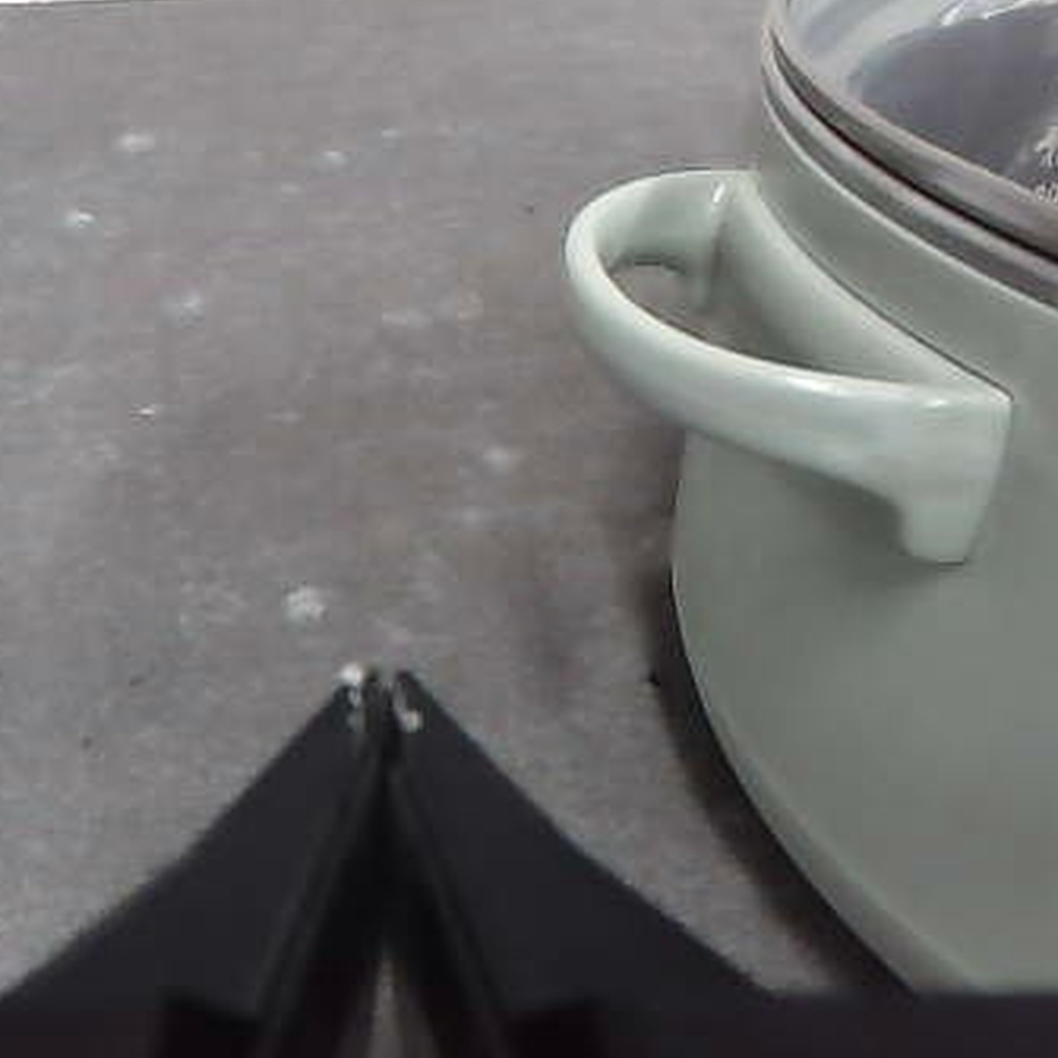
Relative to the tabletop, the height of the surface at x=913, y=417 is 12.1 cm.
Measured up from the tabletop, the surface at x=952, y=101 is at 11.0 cm.
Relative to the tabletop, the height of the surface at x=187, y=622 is 0.0 cm.
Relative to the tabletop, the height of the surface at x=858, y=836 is 4.4 cm.
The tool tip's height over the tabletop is 12.1 cm.
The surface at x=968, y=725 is 7.7 cm above the tabletop.
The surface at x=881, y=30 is 12.7 cm above the tabletop.
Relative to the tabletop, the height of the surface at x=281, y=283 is 0.0 cm.
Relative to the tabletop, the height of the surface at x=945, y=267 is 13.4 cm.
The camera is 21.7 cm above the tabletop.
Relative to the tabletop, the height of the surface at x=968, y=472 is 11.4 cm.
